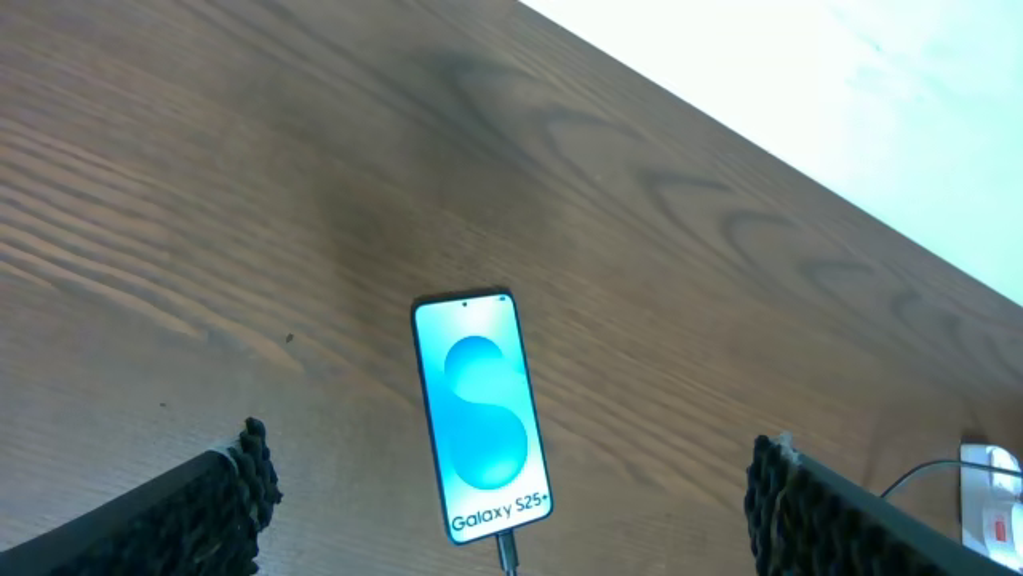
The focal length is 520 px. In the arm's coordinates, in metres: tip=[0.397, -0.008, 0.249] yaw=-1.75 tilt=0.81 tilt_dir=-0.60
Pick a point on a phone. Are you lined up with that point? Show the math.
Phone: pixel (470, 351)
Spot straight below the gripper: (349, 442)
Gap right in the picture ≈ 0.072 m
Gap up in the picture ≈ 0.060 m
Picture right, in the arm's axes = (cos(yaw), sin(yaw)) = (cos(-1.75), sin(-1.75)) = (-0.178, -0.984)
Picture up, in the arm's axes = (-sin(yaw), cos(yaw)) = (0.984, -0.178)
Move = gap right · picture right + gap up · picture up = 0.072 · (-0.178, -0.984) + 0.060 · (0.984, -0.178) = (0.046, -0.082) m
New position = tip + move = (0.397, -0.008) + (0.046, -0.082) = (0.443, -0.090) m
Length of the move = √(0.046² + (-0.082)²) = 0.094 m
Lined up (within 0.02 m)? 0.094 ≥ 0.02, so no
